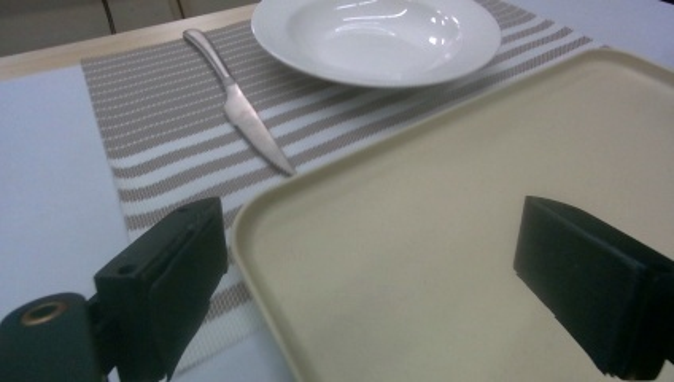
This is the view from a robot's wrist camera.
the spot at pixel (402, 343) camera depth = 16 cm
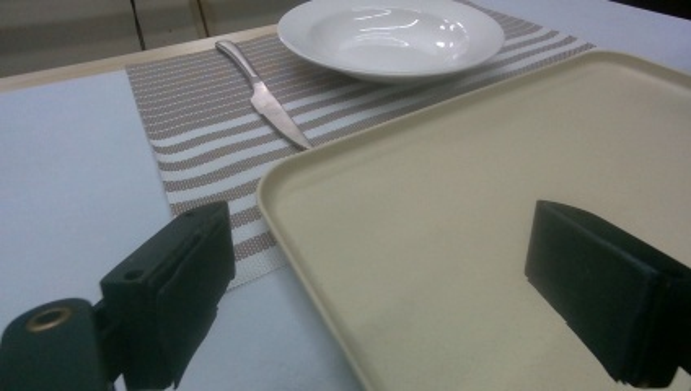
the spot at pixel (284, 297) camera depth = 17 cm
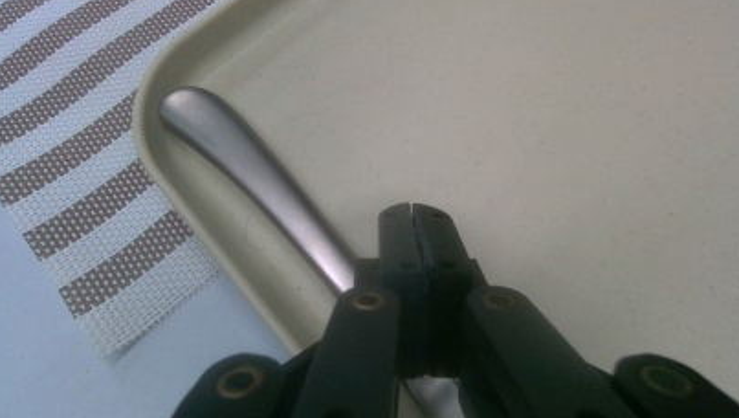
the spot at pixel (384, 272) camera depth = 8 cm
